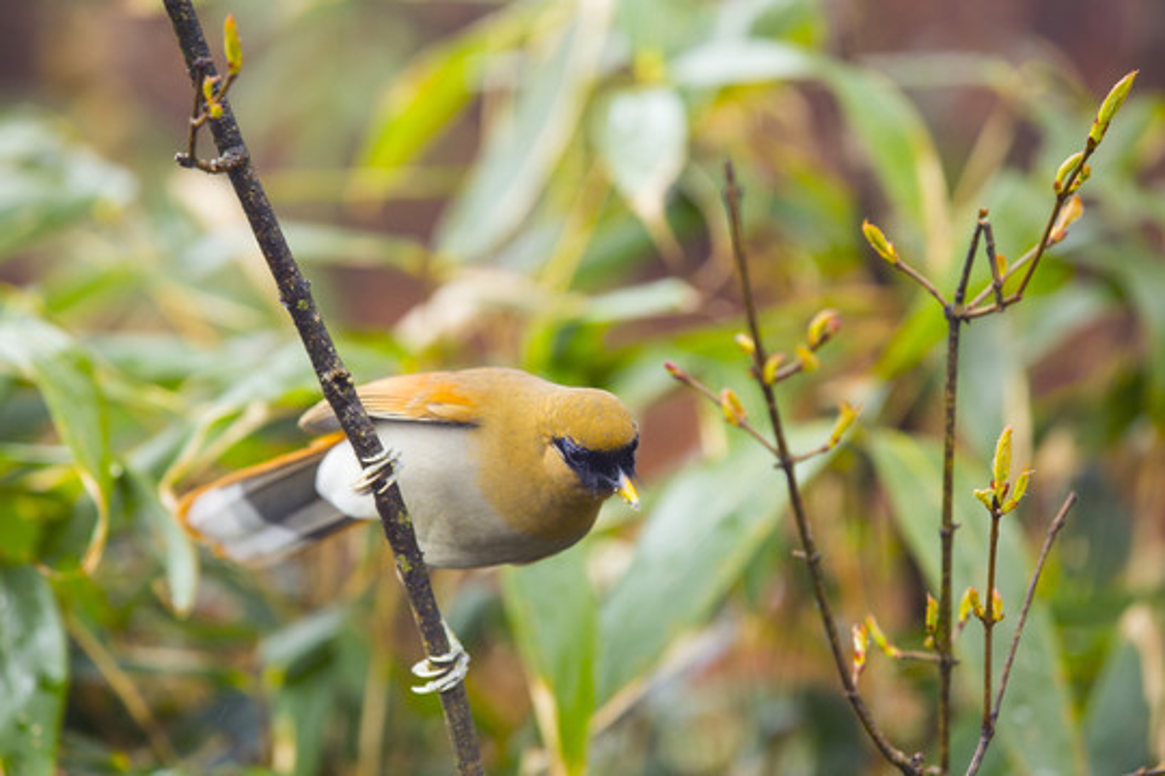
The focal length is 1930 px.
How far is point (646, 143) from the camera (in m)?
0.933
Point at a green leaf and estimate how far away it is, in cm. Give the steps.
Pixel: (693, 555)
Edges: (598, 697), (823, 425)
Apparent span = sqrt((823 - 598)^2 + (697 - 425)^2) = 353 px
Actual span ≈ 15.0 cm
Distance = focal length * actual span / apparent span = 1930 * 15.0 / 353 = 82.0 cm
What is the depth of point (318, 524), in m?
0.680
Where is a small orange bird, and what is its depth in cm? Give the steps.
Pixel: (443, 473)
Edges: (180, 511), (637, 442)
Apparent span = sqrt((637 - 180)^2 + (511 - 442)^2) = 462 px
Actual span ≈ 15.1 cm
Distance = focal length * actual span / apparent span = 1930 * 15.1 / 462 = 63.1 cm
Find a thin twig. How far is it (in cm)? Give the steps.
Pixel: (991, 613)
Edges: (984, 729), (995, 503)
Apparent span = sqrt((995 - 984)^2 + (729 - 503)^2) = 226 px
Actual span ≈ 6.7 cm
Distance = focal length * actual span / apparent span = 1930 * 6.7 / 226 = 57.2 cm
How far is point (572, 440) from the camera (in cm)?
59.9
